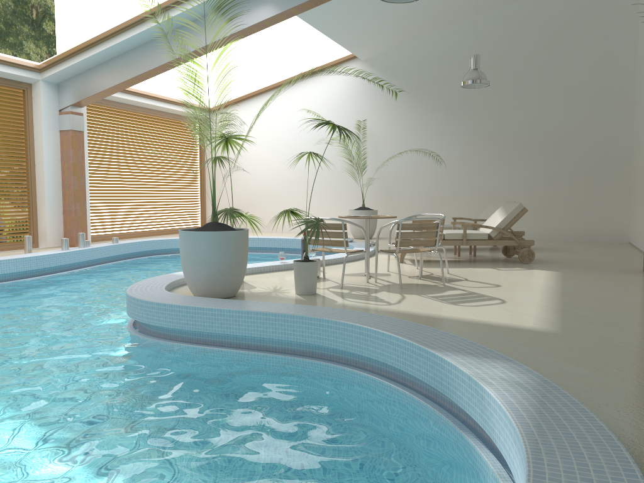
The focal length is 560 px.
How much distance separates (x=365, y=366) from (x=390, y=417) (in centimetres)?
88

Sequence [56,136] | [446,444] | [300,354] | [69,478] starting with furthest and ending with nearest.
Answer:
[56,136] > [300,354] > [446,444] > [69,478]

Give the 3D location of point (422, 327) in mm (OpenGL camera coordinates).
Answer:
(672, -580, -3738)

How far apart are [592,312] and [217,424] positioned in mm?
3239

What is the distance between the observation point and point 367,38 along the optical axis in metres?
11.7

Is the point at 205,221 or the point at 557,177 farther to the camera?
the point at 205,221

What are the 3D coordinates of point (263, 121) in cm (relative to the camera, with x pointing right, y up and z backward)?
(-150, 308, -1435)

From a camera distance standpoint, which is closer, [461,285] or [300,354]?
[300,354]

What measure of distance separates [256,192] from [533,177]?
6.80 meters

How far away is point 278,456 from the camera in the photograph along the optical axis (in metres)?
2.62

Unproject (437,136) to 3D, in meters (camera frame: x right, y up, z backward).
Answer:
(2.62, 2.39, -12.64)

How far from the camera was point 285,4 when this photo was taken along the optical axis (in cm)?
848

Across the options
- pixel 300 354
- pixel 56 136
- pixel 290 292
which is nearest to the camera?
pixel 300 354

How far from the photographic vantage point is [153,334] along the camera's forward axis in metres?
4.90

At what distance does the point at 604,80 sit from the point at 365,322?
9.86m

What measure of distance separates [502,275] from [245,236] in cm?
332

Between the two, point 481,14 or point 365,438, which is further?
point 481,14

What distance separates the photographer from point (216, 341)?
4.57 metres

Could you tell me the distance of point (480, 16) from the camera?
12.0 m

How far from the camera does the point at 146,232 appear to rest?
1310cm

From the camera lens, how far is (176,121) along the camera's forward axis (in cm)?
1444

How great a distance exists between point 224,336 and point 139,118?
9.95m

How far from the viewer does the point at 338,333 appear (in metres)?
3.98
